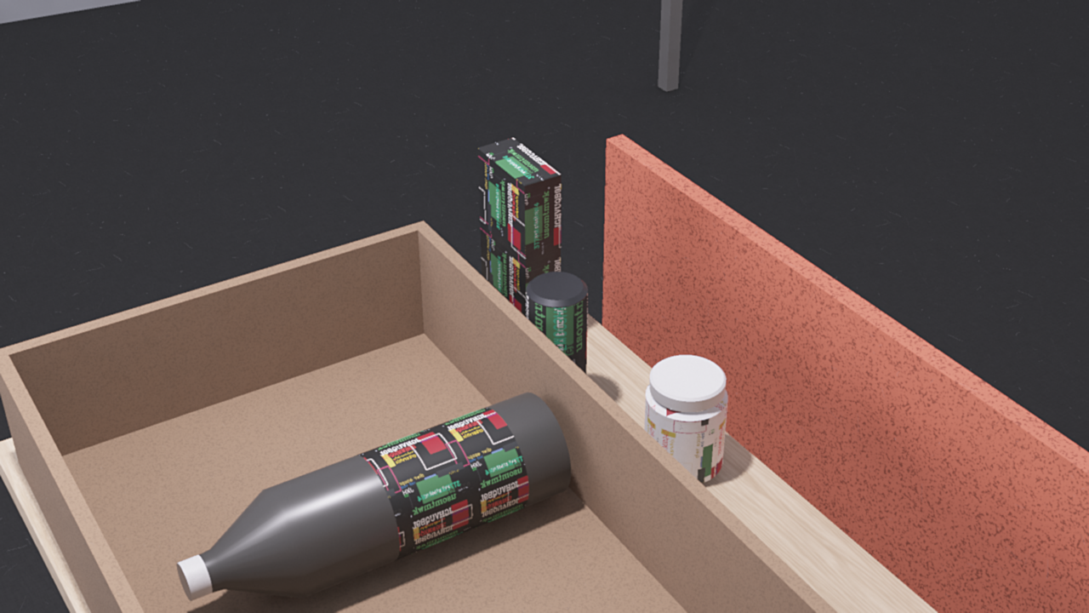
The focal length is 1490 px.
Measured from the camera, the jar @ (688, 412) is 121 centimeters away.
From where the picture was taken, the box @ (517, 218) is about 133 centimeters away.
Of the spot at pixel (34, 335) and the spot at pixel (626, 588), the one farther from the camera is the spot at pixel (34, 335).
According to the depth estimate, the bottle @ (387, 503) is 113 centimeters from the camera.
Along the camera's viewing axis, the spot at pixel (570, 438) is 122 centimeters out.
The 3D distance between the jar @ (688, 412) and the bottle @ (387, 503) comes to 26 centimeters.
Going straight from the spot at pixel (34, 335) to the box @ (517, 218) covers 153 centimeters.
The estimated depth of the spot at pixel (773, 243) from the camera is 138 centimeters.
